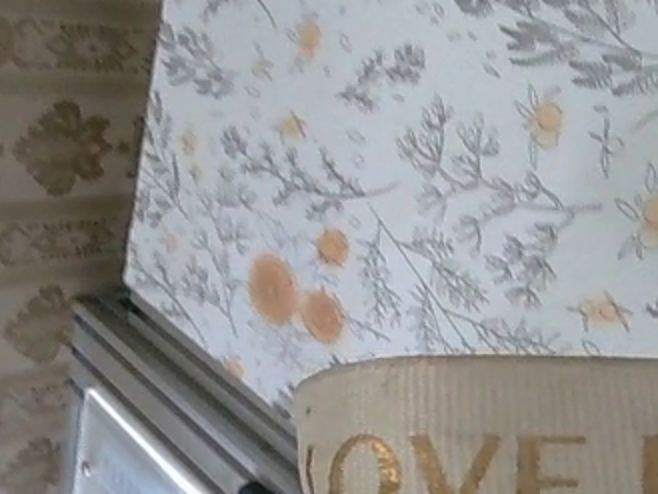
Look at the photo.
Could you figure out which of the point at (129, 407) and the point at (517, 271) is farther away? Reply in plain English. The point at (129, 407) is further.
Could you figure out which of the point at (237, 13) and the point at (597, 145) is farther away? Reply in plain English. The point at (237, 13) is further.
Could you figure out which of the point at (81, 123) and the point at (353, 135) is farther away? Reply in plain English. The point at (81, 123) is further.
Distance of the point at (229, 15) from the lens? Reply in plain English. I'd say 43.8 centimeters.
